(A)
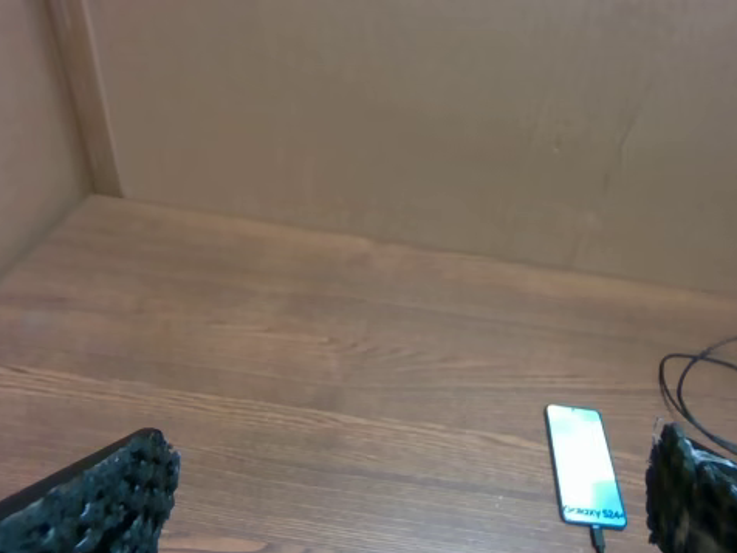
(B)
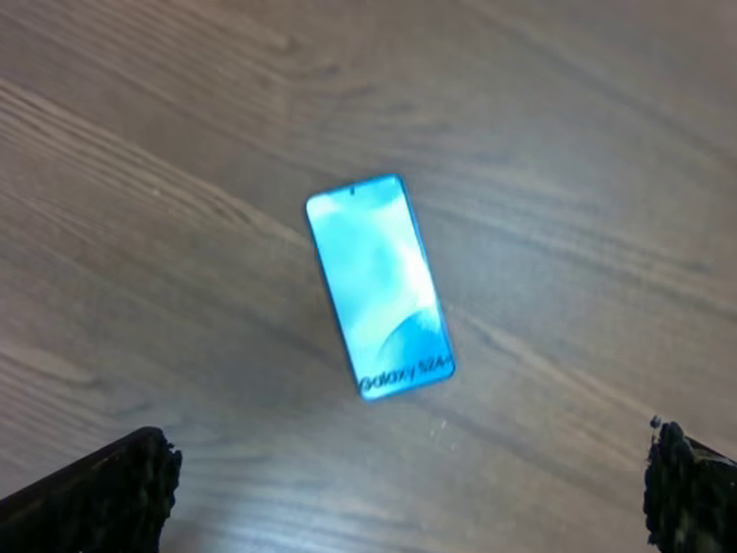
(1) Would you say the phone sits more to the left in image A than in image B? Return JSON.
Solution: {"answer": "no"}
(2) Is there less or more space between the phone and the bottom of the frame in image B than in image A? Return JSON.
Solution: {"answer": "more"}
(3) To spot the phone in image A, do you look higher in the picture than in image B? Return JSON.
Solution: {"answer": "no"}
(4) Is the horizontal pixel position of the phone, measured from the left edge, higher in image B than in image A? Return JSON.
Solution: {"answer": "no"}
